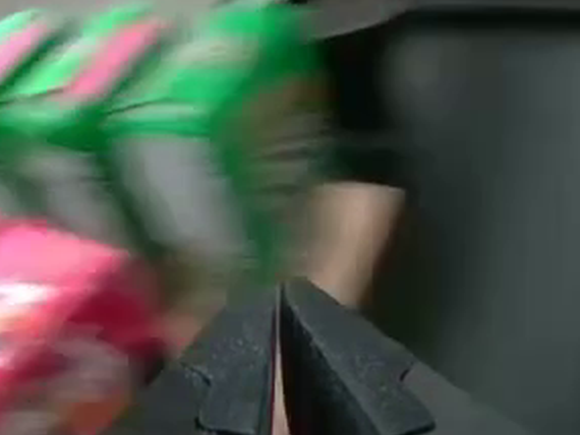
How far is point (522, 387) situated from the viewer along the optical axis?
416 millimetres

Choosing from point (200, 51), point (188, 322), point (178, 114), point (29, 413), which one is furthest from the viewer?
point (188, 322)

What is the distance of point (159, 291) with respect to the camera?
0.29 metres

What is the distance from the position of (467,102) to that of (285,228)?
1.308ft

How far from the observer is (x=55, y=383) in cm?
16.3

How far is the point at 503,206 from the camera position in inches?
20.34

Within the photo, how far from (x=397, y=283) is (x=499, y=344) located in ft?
0.26

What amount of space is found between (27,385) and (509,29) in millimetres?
633

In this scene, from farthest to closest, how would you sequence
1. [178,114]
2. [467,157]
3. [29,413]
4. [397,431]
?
1. [467,157]
2. [178,114]
3. [29,413]
4. [397,431]

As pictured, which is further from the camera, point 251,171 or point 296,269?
point 296,269

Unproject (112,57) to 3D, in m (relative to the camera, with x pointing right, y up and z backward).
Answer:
(-0.067, 0.061, -0.243)

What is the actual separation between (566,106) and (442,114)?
0.10 metres

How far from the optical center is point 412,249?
504 millimetres

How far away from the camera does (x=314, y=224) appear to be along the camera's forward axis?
0.928ft

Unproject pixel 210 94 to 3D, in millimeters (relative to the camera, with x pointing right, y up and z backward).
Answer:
(-26, 40, -213)

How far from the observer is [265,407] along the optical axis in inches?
2.62

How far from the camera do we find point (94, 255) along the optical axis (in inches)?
7.07

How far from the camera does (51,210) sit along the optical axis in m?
0.28

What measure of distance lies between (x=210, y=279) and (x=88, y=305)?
4.05 inches

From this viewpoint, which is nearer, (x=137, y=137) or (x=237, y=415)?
(x=237, y=415)

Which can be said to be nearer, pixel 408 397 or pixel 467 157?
pixel 408 397

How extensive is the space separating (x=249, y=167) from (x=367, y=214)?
119 millimetres

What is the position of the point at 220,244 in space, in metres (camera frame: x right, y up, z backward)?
(-0.026, -0.010, -0.247)
